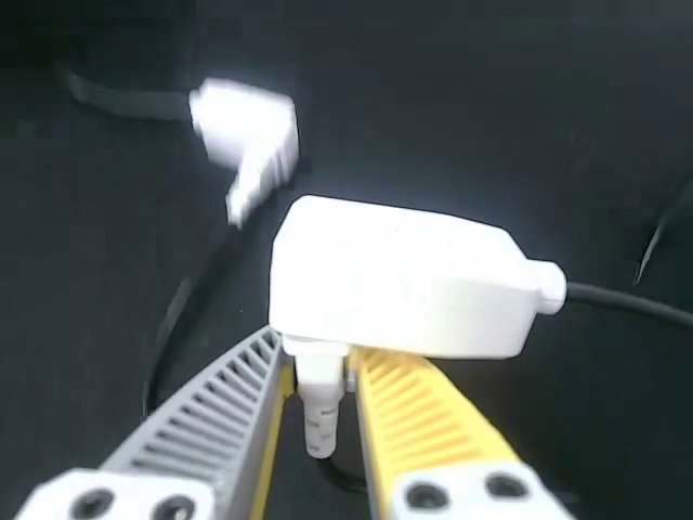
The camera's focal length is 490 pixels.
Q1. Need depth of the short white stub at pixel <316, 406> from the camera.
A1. around 11.8 cm

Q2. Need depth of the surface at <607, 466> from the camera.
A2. around 22.4 cm

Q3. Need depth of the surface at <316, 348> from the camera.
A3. around 10.9 cm

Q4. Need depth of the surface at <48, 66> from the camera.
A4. around 30.1 cm

